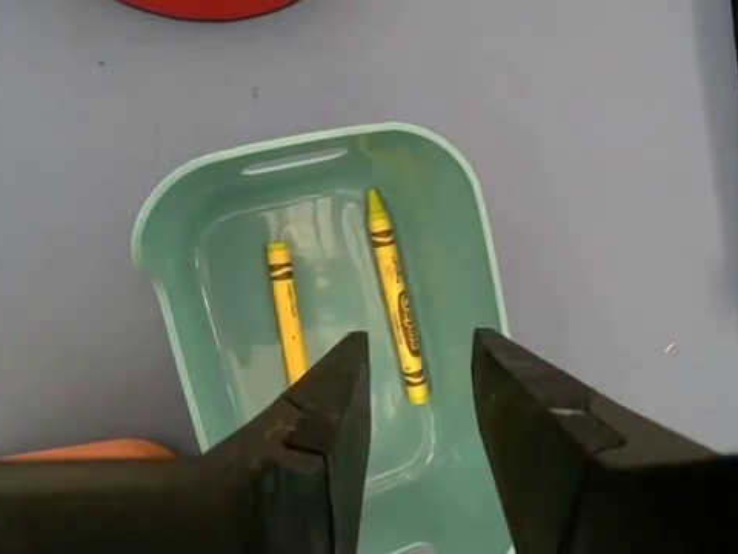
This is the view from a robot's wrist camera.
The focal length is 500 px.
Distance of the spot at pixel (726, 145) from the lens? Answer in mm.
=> about 256 millimeters
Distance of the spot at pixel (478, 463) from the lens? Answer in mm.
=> about 191 millimeters
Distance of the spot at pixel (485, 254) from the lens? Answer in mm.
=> about 156 millimeters
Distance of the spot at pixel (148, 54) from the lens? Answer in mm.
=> about 181 millimeters
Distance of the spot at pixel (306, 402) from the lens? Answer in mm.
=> about 72 millimeters
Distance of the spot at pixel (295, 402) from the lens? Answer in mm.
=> about 72 millimeters
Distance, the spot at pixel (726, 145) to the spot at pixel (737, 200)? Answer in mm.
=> about 30 millimeters
